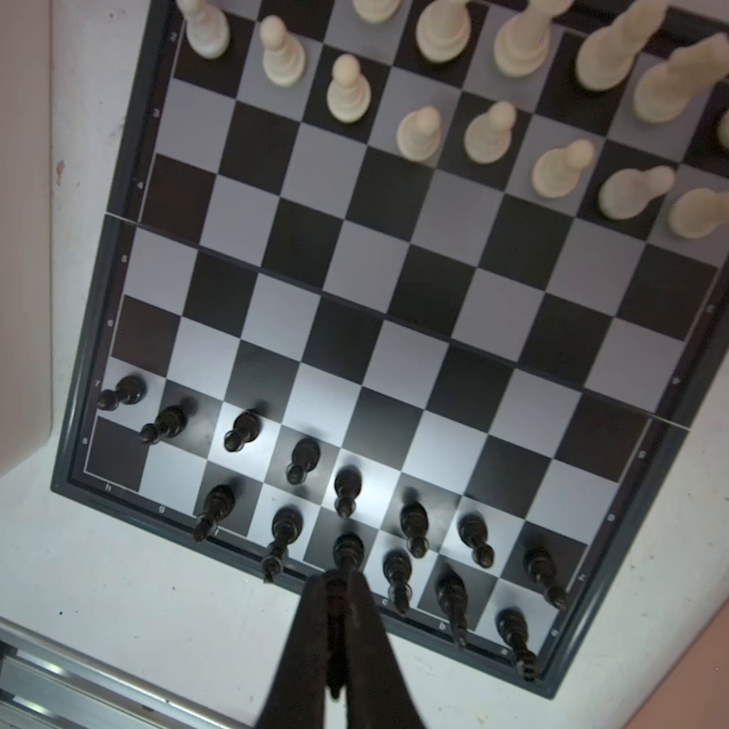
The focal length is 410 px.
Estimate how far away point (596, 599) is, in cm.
17.2
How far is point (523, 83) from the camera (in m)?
0.15
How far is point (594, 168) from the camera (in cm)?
15.0
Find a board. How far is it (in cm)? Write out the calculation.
Pixel: (488, 338)
Edges: (124, 140), (707, 385)
Span in pixels = √((707 − 124)² + (385 − 140)²) = 632 px
Actual span ≈ 24.6 cm
Depth = focal length × actual span / span in pixels = 410 × 24.6 / 632 = 16.0 cm
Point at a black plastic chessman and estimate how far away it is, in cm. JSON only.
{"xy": [286, 522], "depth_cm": 17.8}
